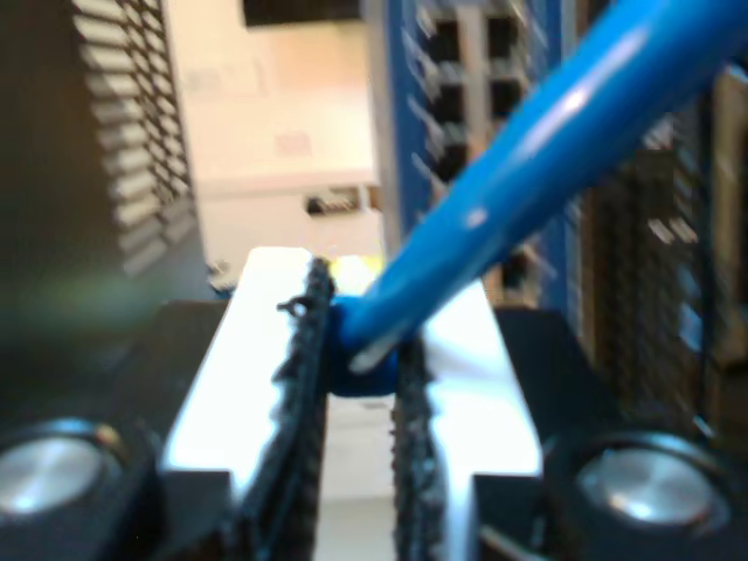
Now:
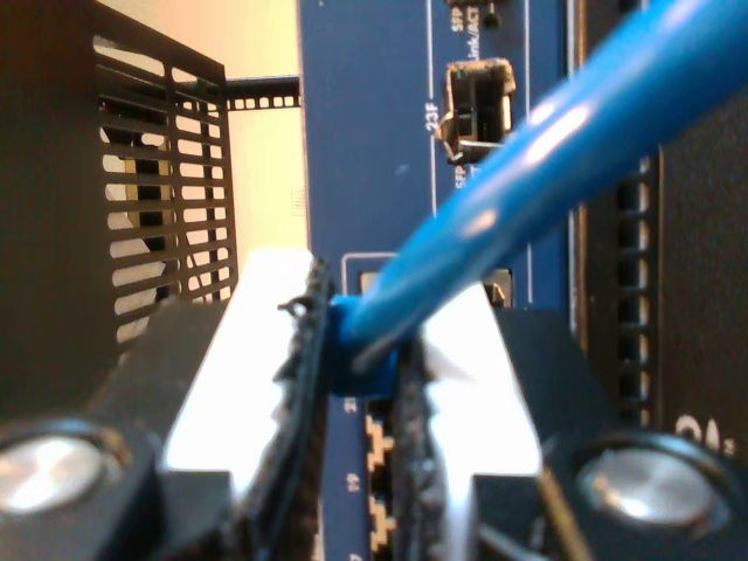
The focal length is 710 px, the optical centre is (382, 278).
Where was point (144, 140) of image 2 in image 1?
[109, 12]
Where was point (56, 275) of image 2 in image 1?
[62, 135]
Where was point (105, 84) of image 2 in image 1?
out of view
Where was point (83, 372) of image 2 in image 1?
[93, 226]
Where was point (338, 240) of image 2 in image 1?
[415, 34]
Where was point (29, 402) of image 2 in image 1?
[59, 248]
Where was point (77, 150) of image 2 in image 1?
[63, 16]
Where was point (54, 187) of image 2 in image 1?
[51, 51]
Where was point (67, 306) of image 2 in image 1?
[74, 165]
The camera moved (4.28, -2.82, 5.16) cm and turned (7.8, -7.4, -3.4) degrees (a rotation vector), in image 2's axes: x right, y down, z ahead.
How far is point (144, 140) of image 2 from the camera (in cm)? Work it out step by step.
In image 1: (109, 12)
Lens distortion: small
With the camera's turn undone = (109, 12) rotated by (-7.8, 7.4, 3.4) degrees = (231, 114)
Disparity in x = 231 - 144 = 87 px
Pixels from centre = 231 - 382 = -151 px
Depth = (focal length * move right - pixels from centre * move ahead) / disparity = (710 * 4.28 - (-151) * 5.16) / 87 = (3038.8 - (-779.16)) / 87 = 3817.96 / 87 = 43.9 cm
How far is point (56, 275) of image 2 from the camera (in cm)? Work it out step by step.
In image 1: (62, 135)
Lens distortion: small
With the camera's turn undone = (62, 135) rotated by (-7.8, 7.4, 3.4) degrees = (177, 223)
Disparity in x = 177 - 56 = 121 px
Pixels from centre = 177 - 382 = -205 px
Depth = (focal length * move right - pixels from centre * move ahead) / disparity = (710 * 4.28 - (-205) * 5.16) / 121 = (3038.8 - (-1057.8)) / 121 = 4096.6 / 121 = 33.9 cm
